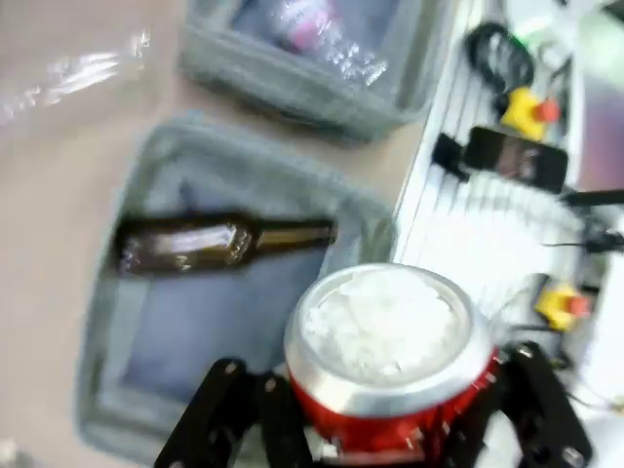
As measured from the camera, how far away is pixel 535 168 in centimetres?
42.4

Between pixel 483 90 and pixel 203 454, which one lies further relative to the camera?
pixel 483 90

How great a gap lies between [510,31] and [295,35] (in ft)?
1.73

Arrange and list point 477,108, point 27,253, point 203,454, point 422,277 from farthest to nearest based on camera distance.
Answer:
point 477,108 → point 27,253 → point 422,277 → point 203,454

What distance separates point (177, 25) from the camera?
1.008 ft

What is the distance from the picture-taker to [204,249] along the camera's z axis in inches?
10.44

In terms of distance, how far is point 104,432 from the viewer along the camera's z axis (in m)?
0.23

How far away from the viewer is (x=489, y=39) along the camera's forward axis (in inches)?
21.45

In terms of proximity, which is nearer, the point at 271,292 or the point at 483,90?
the point at 271,292

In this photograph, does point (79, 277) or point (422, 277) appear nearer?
point (422, 277)

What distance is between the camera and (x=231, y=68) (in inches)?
10.45

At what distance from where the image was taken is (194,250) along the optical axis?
26.2 centimetres

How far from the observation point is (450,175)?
1.768ft

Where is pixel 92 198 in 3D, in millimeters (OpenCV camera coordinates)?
(-212, -40, 295)

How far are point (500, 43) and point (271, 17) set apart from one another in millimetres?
493

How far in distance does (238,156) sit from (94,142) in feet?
0.51

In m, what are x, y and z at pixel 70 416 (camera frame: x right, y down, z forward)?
(-0.268, 0.197, 0.292)

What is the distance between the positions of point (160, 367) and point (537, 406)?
12.92 inches

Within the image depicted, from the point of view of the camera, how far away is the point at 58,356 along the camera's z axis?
0.946 feet

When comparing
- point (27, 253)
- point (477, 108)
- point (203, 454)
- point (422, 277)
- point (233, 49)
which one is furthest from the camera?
point (477, 108)

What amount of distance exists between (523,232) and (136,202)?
60.9 cm

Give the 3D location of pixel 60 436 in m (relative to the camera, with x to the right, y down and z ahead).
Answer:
(-0.290, 0.228, 0.287)

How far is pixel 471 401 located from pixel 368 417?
1.22 inches
